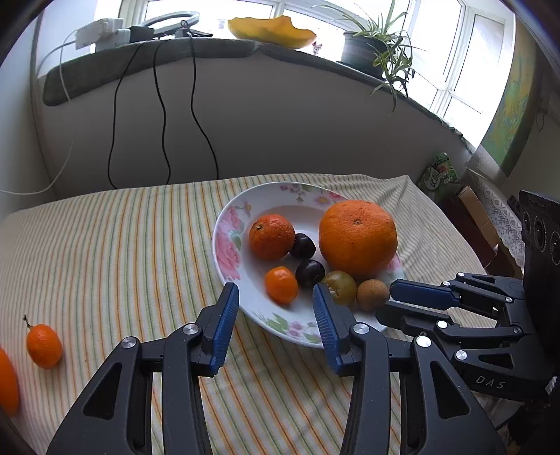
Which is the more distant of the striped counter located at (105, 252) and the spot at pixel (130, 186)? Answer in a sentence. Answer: Measured from the camera, the farther of the striped counter located at (105, 252) and the spot at pixel (130, 186) is the spot at pixel (130, 186).
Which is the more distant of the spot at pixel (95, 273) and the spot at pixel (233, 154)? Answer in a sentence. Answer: Measured from the camera, the farther of the spot at pixel (95, 273) and the spot at pixel (233, 154) is the spot at pixel (233, 154).
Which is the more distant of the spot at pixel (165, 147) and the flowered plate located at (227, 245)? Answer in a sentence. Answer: Measured from the camera, the farther of the spot at pixel (165, 147) and the flowered plate located at (227, 245) is the spot at pixel (165, 147).
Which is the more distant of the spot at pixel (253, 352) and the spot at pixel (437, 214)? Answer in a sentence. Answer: Measured from the camera, the farther of the spot at pixel (253, 352) and the spot at pixel (437, 214) is the spot at pixel (437, 214).
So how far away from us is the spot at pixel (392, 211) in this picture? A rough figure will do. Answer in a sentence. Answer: From the lens, the spot at pixel (392, 211) is about 31 centimeters away.
